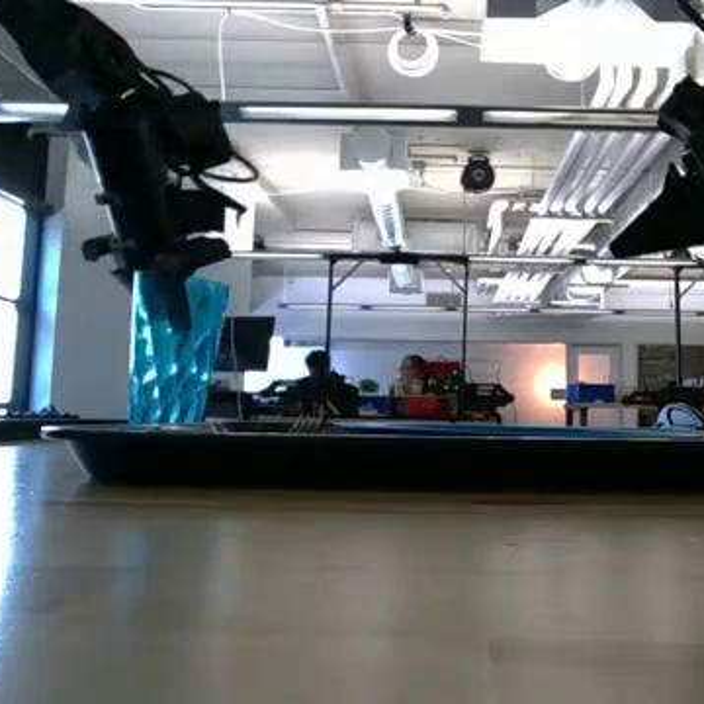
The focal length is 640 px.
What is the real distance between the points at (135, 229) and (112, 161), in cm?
6.2
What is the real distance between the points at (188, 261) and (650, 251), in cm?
39.7
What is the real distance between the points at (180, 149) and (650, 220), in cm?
44.1
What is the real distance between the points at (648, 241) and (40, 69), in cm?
53.6
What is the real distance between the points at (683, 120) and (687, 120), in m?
0.003
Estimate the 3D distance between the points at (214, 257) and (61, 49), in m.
0.20
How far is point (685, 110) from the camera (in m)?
0.48
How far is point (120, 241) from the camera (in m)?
0.61
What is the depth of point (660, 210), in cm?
49.0
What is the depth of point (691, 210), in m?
0.47
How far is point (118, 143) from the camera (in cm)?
56.8
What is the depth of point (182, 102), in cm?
63.6
